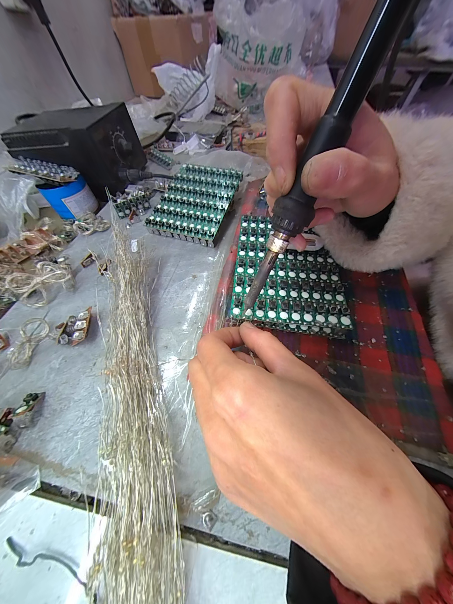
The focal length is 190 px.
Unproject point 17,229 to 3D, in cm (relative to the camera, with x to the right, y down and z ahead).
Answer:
(-27.4, -9.5, 25.4)

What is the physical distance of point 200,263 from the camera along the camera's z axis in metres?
0.229

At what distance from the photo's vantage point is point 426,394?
0.495 feet

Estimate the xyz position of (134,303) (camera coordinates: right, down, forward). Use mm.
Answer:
(-82, 1, 173)

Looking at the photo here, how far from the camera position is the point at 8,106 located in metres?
0.334

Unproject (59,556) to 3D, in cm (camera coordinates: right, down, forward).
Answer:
(-9.2, 14.0, 10.6)

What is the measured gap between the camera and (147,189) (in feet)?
1.005

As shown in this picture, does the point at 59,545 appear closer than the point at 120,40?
Yes

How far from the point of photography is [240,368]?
85 mm

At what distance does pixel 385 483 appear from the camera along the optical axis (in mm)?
62

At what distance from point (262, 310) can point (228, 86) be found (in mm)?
629

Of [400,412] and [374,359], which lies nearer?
[400,412]

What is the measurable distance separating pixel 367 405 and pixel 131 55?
0.962 metres

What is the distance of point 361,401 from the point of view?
0.148 meters

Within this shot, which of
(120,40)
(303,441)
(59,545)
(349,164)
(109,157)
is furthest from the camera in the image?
(120,40)

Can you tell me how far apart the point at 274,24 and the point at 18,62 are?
0.471 metres

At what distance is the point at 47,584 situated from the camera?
0.331 ft

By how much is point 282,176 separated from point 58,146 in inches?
12.56

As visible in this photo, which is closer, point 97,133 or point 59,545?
point 59,545

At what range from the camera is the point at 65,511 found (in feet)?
0.380

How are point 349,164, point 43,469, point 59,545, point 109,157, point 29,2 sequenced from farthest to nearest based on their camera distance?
point 29,2 → point 109,157 → point 43,469 → point 59,545 → point 349,164

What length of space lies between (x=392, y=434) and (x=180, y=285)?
0.215m

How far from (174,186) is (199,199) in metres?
0.044
